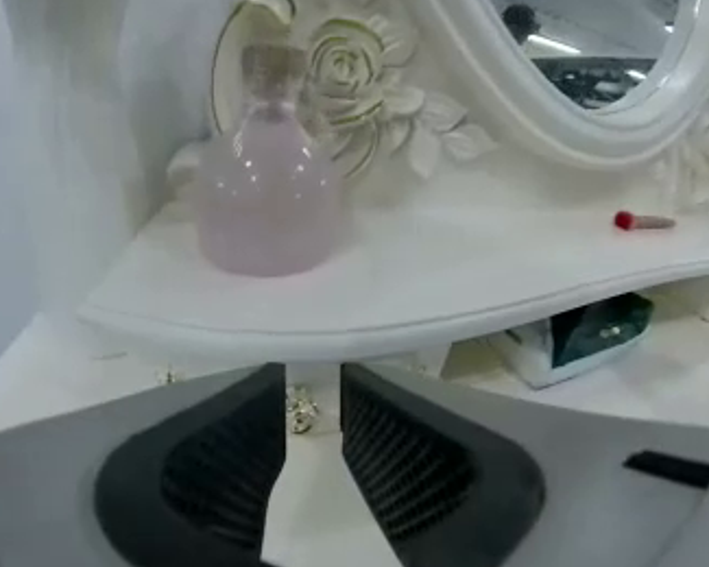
What is the true 3D distance from the point at (369, 400) to the dark box located at (585, 332) in metres?
Answer:
0.225 metres
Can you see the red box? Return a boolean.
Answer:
false
